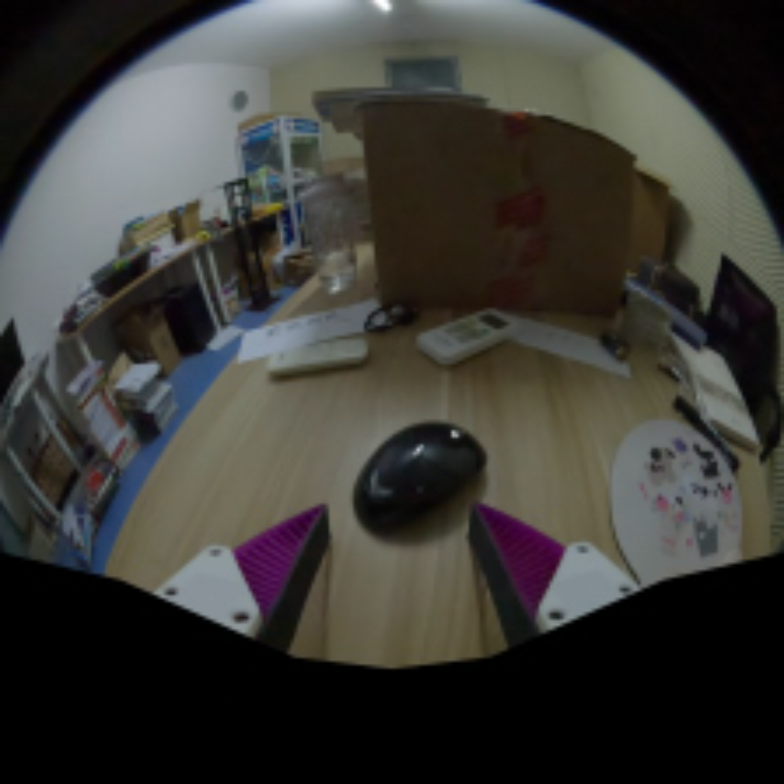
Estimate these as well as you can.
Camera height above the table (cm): 20.1
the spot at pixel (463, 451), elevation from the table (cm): 3.0
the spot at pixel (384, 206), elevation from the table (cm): 15.9
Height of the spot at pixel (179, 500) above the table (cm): 0.0
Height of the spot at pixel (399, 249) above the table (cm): 9.7
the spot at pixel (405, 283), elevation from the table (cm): 4.5
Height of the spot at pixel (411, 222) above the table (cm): 13.6
